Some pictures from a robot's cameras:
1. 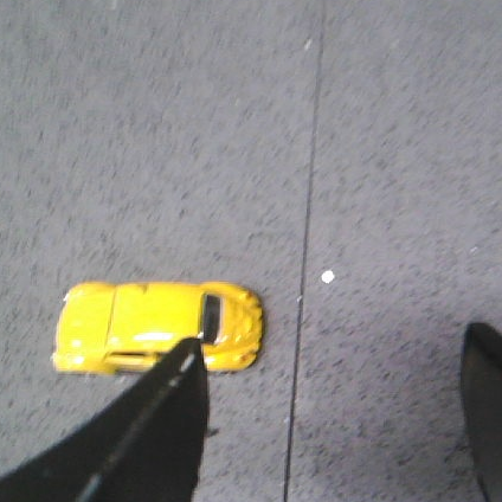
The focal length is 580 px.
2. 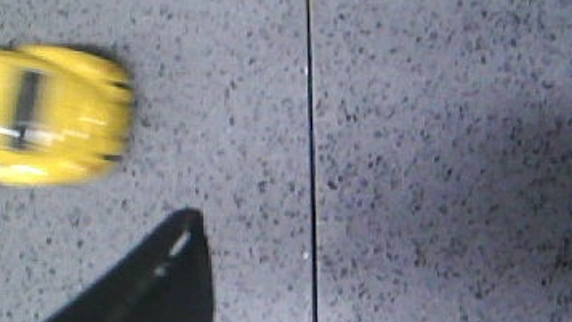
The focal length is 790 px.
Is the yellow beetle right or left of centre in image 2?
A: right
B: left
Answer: B
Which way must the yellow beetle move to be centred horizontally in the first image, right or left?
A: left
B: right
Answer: B
